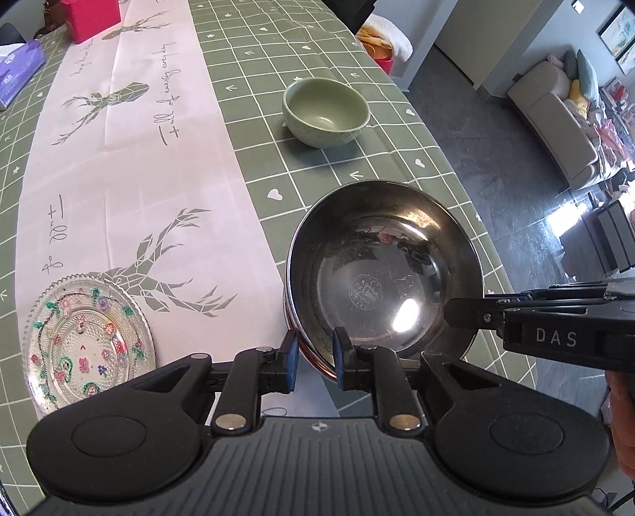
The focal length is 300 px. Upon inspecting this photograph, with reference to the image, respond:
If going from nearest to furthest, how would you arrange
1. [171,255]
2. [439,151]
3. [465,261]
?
1. [465,261]
2. [171,255]
3. [439,151]

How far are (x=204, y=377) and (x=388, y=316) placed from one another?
0.14m

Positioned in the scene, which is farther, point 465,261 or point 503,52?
point 503,52

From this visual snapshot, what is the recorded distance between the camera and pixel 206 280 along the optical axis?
25.4cm

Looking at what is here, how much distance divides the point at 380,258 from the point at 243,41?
1.517ft

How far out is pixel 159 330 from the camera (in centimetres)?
22.9

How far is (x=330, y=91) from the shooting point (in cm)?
31.8

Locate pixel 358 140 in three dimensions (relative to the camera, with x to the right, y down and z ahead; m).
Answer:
(0.050, -0.158, 0.350)

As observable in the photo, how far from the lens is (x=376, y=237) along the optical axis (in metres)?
0.20

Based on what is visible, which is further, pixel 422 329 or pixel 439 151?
pixel 439 151

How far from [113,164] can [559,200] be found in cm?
259.9

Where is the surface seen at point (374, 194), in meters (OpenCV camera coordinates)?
(0.037, -0.047, 0.190)

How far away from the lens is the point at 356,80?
0.40 m

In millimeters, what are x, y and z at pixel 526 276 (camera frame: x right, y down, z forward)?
(1141, 60, 1340)

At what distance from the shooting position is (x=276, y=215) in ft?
0.95

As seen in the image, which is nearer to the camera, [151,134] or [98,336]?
[98,336]

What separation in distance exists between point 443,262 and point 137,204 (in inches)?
11.44

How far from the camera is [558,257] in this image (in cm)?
149.1

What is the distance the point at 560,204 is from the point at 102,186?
2596 millimetres

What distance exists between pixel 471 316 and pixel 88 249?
1.106 feet

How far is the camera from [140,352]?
0.661ft

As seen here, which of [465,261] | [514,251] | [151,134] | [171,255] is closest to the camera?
[465,261]

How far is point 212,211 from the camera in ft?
0.91
